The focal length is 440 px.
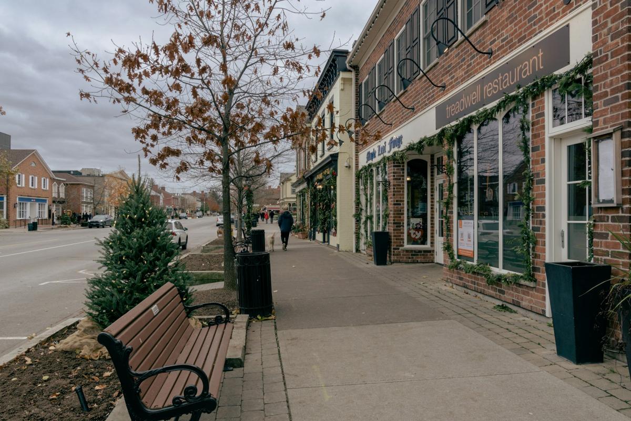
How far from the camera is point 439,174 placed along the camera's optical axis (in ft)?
37.0

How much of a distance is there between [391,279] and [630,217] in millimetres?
5703

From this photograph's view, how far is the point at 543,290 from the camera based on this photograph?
571 cm

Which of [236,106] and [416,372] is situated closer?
[416,372]

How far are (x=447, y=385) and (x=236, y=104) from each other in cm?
659

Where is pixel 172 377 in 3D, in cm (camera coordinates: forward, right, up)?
(317, -103, -119)

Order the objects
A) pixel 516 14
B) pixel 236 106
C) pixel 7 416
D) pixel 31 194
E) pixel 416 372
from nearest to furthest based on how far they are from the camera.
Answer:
1. pixel 7 416
2. pixel 416 372
3. pixel 516 14
4. pixel 236 106
5. pixel 31 194

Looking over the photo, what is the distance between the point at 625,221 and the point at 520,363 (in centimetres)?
171

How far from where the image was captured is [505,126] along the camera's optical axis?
22.1ft

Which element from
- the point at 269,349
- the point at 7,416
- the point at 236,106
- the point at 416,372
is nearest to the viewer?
the point at 7,416

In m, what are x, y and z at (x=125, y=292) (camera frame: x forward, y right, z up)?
(5.13, -2.19, -0.95)

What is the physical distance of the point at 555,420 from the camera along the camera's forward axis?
3.18m

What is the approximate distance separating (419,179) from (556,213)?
6.57 m

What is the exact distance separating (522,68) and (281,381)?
522 cm

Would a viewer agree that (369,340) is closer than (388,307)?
Yes

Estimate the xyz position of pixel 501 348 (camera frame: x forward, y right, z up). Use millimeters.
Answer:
(4812, 2018, -1493)

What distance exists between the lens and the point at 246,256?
21.0 feet

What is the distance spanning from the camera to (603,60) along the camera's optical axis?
4.59 meters

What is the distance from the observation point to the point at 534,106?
19.6ft

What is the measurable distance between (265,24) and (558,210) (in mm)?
5595

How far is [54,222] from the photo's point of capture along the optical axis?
57.7 metres

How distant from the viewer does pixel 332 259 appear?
14164 millimetres

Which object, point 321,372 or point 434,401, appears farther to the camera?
point 321,372
